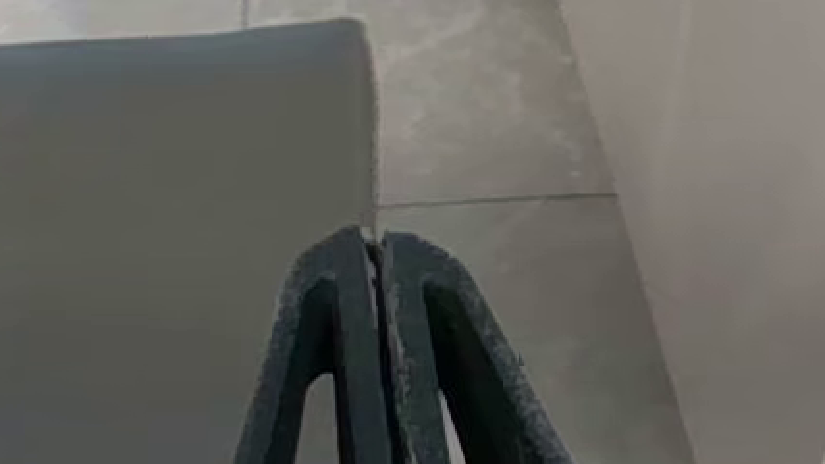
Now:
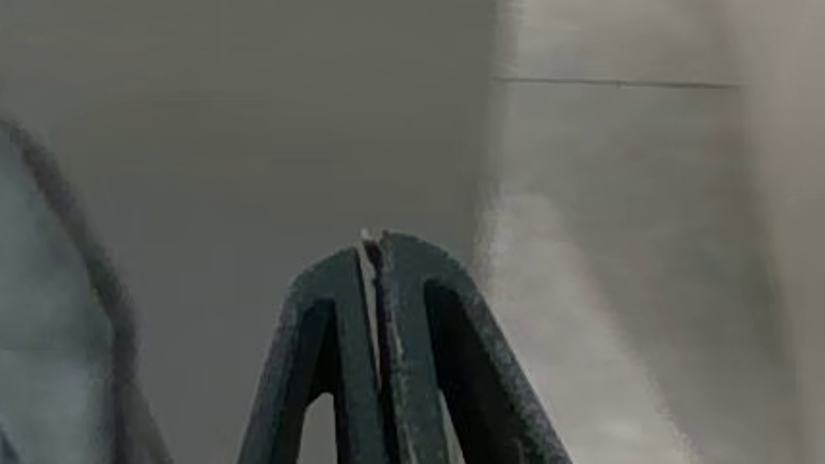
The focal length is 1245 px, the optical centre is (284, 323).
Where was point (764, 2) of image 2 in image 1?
[633, 116]
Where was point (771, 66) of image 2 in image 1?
[646, 176]
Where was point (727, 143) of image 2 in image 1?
[614, 251]
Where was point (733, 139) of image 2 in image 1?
[619, 246]
